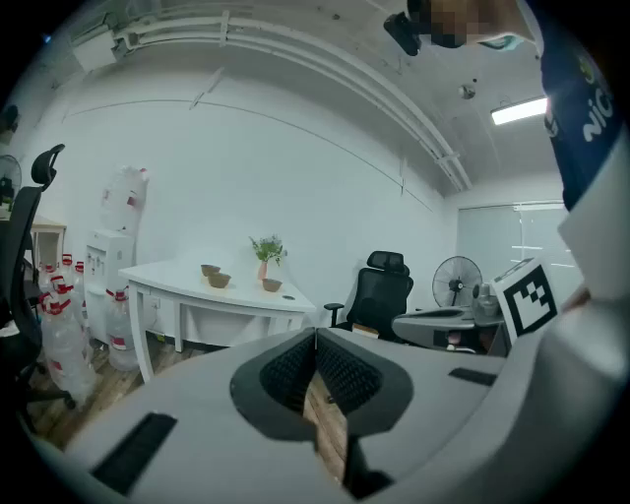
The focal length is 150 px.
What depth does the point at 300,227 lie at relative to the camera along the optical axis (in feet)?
4.089

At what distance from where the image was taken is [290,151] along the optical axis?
1.180 meters

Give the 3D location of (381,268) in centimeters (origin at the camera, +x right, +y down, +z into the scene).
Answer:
(63.8, 14.5, 133.4)

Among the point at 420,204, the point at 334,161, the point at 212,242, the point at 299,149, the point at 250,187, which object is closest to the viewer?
the point at 212,242

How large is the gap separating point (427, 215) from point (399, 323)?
2.572 m

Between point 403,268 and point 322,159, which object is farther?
point 322,159

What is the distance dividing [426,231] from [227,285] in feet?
8.452

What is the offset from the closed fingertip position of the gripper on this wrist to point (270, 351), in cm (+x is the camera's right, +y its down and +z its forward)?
(-3.2, 0.1, -3.9)

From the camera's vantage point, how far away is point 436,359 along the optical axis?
5.1 cm

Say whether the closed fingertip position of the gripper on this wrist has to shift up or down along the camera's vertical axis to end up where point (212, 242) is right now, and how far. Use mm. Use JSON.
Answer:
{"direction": "up", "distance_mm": 132}

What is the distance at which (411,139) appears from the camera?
1883mm

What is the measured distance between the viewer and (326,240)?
133.9 cm

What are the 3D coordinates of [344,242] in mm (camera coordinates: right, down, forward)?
(286, -101, 1407)

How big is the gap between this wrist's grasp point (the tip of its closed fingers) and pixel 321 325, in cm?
140.4

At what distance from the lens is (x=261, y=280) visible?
97.7 centimetres

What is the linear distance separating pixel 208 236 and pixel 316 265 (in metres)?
0.914

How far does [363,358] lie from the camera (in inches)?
2.51

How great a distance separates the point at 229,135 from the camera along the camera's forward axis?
0.976 meters

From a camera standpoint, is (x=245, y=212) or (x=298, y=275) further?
(x=298, y=275)

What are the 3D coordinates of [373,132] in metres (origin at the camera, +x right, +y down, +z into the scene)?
(0.775, -1.582, 1.548)

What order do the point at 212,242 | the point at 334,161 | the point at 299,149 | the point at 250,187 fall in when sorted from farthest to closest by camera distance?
the point at 334,161 > the point at 299,149 > the point at 250,187 > the point at 212,242

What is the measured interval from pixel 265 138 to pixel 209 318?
5.309 feet

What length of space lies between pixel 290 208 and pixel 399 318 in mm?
1172

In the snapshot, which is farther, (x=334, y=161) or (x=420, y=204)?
(x=420, y=204)

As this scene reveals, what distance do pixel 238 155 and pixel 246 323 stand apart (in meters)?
1.418

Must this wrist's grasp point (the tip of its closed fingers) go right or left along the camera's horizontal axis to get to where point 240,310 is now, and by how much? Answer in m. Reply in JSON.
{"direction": "left", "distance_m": 0.311}

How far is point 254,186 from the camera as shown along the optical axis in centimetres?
109.0
